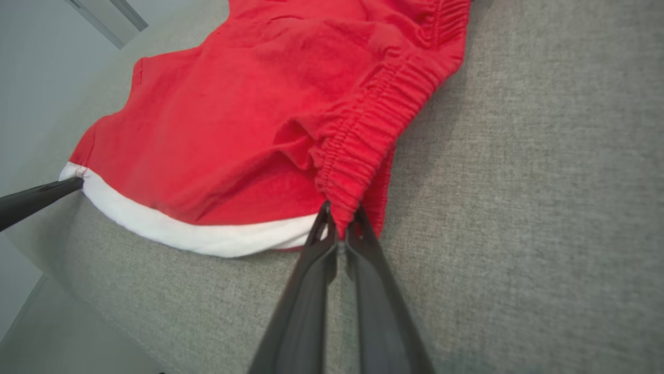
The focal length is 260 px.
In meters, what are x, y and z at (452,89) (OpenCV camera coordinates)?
(0.055, -0.044, 0.116)

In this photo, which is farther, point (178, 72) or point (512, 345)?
point (178, 72)

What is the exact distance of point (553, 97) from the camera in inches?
3.85

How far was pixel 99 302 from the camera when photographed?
165 millimetres

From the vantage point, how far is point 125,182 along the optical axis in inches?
7.35

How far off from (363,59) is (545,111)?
8.6 cm

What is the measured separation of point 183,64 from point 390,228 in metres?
0.226

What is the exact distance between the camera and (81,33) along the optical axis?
2.218 feet

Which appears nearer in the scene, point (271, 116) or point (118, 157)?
point (271, 116)

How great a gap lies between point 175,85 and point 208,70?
43 millimetres

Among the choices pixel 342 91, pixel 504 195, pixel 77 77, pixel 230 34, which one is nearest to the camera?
pixel 504 195

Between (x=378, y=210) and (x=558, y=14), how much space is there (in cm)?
12.6

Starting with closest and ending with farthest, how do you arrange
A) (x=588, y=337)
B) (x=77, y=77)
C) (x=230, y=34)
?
1. (x=588, y=337)
2. (x=230, y=34)
3. (x=77, y=77)

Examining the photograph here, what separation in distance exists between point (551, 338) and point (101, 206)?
0.270 metres

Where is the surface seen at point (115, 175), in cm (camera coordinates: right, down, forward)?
(-17.1, -0.7, 19.6)

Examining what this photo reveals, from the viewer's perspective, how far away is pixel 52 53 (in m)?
0.627

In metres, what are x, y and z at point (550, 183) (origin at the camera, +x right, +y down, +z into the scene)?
(0.076, -0.001, 0.087)

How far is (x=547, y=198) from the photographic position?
0.280 ft

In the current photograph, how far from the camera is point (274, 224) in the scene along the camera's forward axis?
12.1 centimetres

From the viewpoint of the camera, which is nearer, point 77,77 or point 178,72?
point 178,72

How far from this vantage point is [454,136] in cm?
10.6

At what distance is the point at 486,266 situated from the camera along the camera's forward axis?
8.5cm

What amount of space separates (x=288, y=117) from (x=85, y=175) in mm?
208
